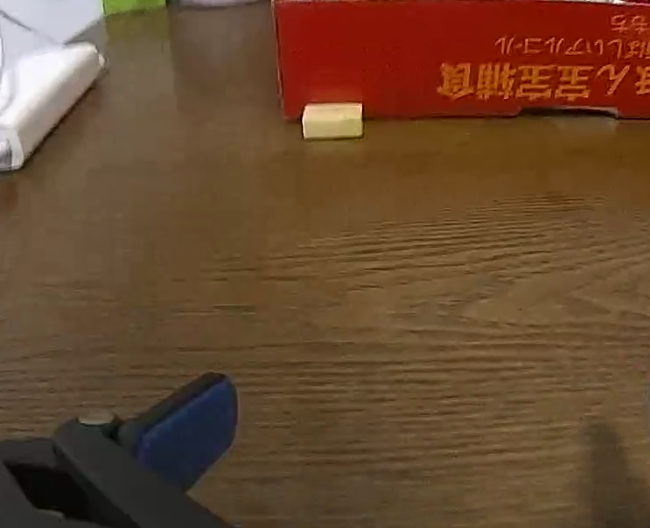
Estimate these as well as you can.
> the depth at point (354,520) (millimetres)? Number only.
157
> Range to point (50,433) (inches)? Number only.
7.4
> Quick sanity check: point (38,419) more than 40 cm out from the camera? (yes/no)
no
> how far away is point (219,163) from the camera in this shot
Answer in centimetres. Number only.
32.4
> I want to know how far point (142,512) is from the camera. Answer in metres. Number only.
0.075
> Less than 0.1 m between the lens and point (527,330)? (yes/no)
no
